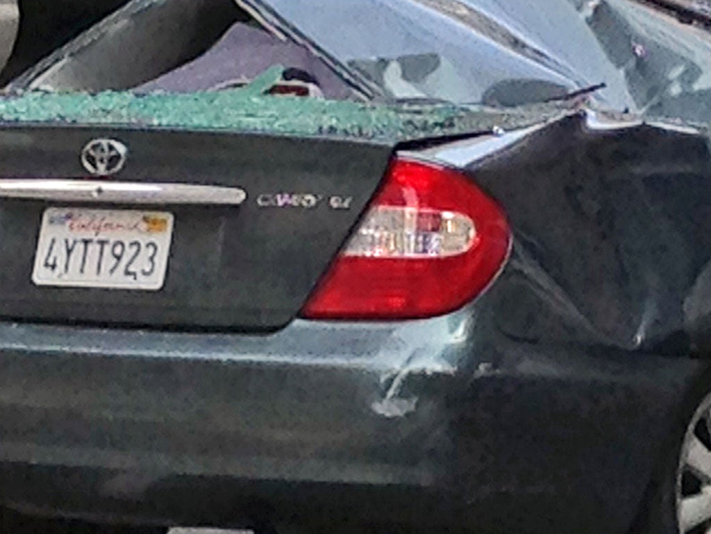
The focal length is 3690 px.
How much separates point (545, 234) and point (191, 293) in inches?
27.0

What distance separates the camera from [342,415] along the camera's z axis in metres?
6.86

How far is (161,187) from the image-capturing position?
7091 mm

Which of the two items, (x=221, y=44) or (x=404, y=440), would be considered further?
(x=221, y=44)

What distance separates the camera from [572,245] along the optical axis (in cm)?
706

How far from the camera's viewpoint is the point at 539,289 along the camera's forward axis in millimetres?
6982

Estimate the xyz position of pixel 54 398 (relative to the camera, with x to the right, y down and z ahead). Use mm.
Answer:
(-576, 250, 7083)

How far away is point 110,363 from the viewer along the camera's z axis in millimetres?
7047

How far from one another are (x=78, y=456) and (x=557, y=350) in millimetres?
938

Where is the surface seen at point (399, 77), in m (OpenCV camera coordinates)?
(0.09, -0.40, 7.72)

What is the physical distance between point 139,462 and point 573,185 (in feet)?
3.23

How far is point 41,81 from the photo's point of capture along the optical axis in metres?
8.16

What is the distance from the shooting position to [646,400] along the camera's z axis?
7112 millimetres

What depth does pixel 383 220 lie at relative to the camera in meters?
6.94

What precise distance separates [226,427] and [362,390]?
0.28m

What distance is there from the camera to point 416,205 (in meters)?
6.93

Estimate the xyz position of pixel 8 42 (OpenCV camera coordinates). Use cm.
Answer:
(-168, -109, 1789)

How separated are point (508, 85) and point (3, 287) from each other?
46.5 inches

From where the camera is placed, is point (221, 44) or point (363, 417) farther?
point (221, 44)

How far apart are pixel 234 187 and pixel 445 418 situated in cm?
62
